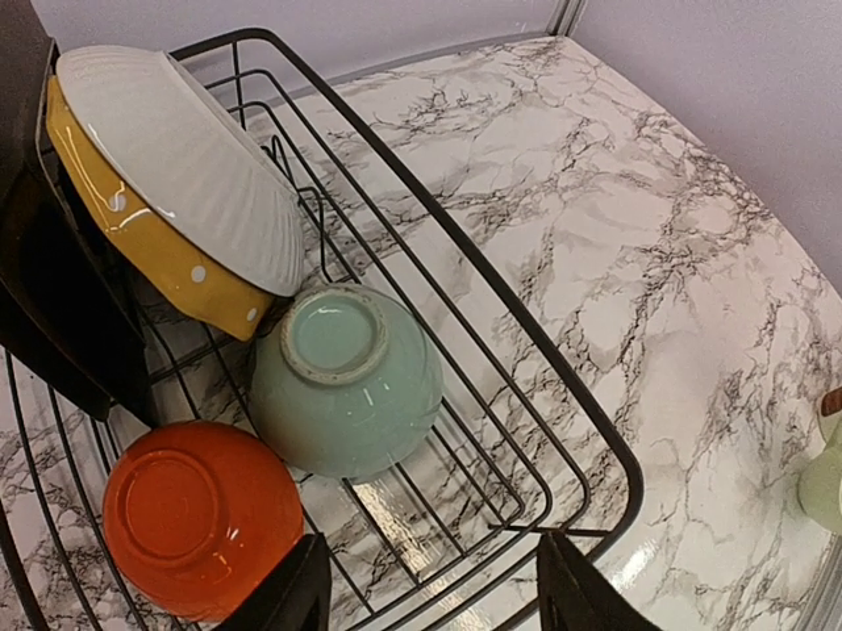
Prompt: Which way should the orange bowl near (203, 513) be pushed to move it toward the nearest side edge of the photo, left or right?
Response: left

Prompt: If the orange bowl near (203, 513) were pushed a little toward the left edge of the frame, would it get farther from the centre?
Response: yes

